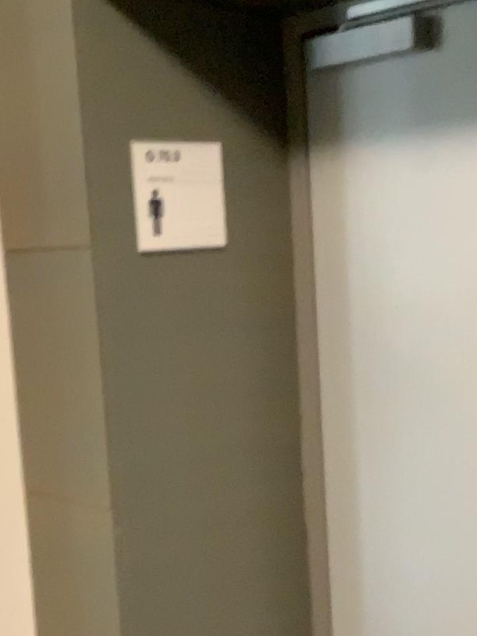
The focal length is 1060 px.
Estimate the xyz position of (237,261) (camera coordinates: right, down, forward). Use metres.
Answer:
(0.00, -0.12, 2.20)

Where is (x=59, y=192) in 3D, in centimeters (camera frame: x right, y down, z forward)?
(-35, -24, 209)

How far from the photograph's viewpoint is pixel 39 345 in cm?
222

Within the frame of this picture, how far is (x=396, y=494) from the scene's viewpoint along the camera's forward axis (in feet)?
7.19

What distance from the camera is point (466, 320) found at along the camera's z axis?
2.02 meters

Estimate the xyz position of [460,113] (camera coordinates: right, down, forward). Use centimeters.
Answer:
(41, -38, 199)

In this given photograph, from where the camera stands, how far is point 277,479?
7.53ft

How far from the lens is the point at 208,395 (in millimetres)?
2175

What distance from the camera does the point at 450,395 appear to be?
2066 mm

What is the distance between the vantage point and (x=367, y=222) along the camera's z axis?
2181mm

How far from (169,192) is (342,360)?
0.52m

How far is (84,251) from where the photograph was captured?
6.58 ft

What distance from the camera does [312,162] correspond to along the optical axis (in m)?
2.26
